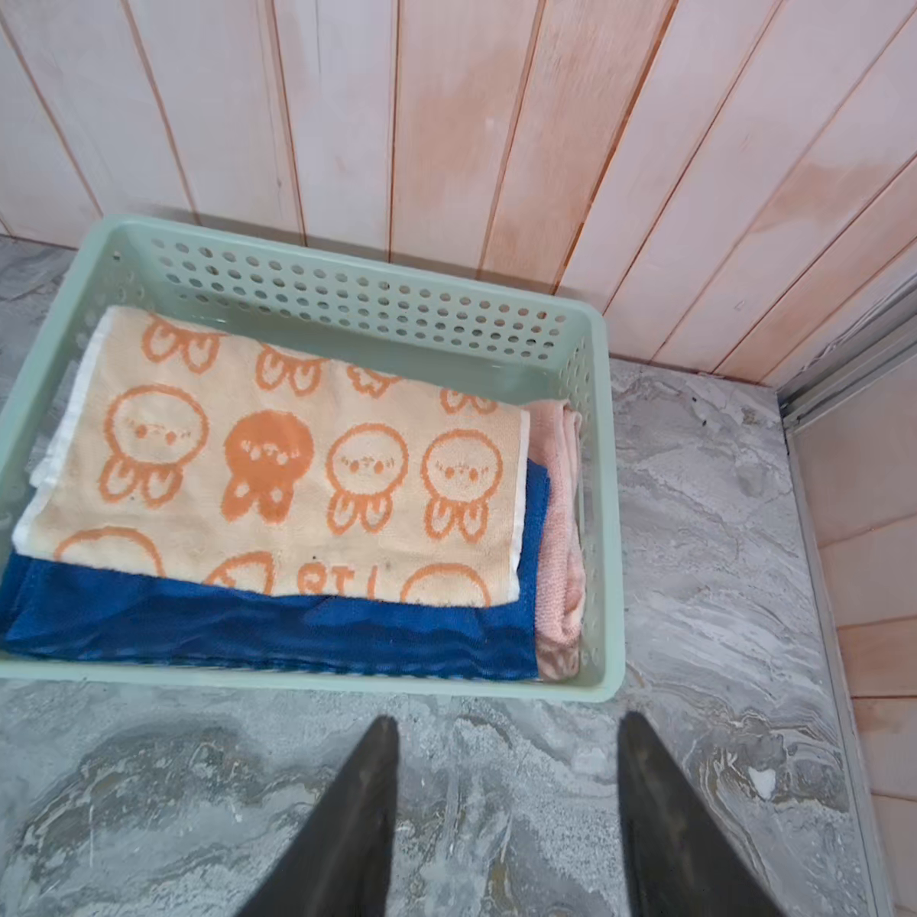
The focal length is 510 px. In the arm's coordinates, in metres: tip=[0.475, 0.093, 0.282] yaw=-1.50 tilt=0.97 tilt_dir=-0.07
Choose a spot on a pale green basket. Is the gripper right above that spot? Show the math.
Pale green basket: pixel (364, 265)
Spot straight below the gripper: (420, 745)
Offset right in the image: about -0.062 m
Offset up in the image: about 0.267 m
Image right, in the arm's axes = (cos(yaw), sin(yaw)) = (cos(-1.50), sin(-1.50)) = (0.071, -0.997)
Image up, in the arm's axes = (-sin(yaw), cos(yaw)) = (0.997, 0.071)
Move = offset right * image right + offset up * image up = -0.062 * (0.071, -0.997) + 0.267 * (0.997, 0.071) = (0.262, 0.081) m
New position = tip + move = (0.475, 0.093) + (0.262, 0.081) = (0.737, 0.174) m
Length of the move = sqrt(0.262^2 + 0.081^2) = 0.274 m
Lined up (within 0.02 m)? 0.274 >= 0.02, so no
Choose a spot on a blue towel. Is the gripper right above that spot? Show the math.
Blue towel: pixel (254, 628)
Spot straight below the gripper: (420, 745)
Offset right in the image: about -0.099 m
Offset up in the image: about 0.055 m
Image right, in the arm's axes = (cos(yaw), sin(yaw)) = (cos(-1.50), sin(-1.50)) = (0.071, -0.997)
Image up, in the arm's axes = (-sin(yaw), cos(yaw)) = (0.997, 0.071)
Move = offset right * image right + offset up * image up = -0.099 * (0.071, -0.997) + 0.055 * (0.997, 0.071) = (0.048, 0.103) m
New position = tip + move = (0.475, 0.093) + (0.048, 0.103) = (0.523, 0.196) m
Length of the move = sqrt(0.048^2 + 0.103^2) = 0.114 m
Lined up (within 0.02 m)? 0.114 >= 0.02, so no
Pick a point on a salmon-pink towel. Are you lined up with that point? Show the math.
Salmon-pink towel: pixel (559, 540)
Spot straight below the gripper: (420, 745)
Offset right in the image: about 0.077 m
Offset up in the image: about 0.107 m
Image right, in the arm's axes = (cos(yaw), sin(yaw)) = (cos(-1.50), sin(-1.50)) = (0.071, -0.997)
Image up, in the arm's axes = (-sin(yaw), cos(yaw)) = (0.997, 0.071)
Move = offset right * image right + offset up * image up = 0.077 * (0.071, -0.997) + 0.107 * (0.997, 0.071) = (0.112, -0.069) m
New position = tip + move = (0.475, 0.093) + (0.112, -0.069) = (0.587, 0.024) m
Length of the move = sqrt(0.112^2 + (-0.069)^2) = 0.132 m
Lined up (within 0.02 m)? 0.132 >= 0.02, so no
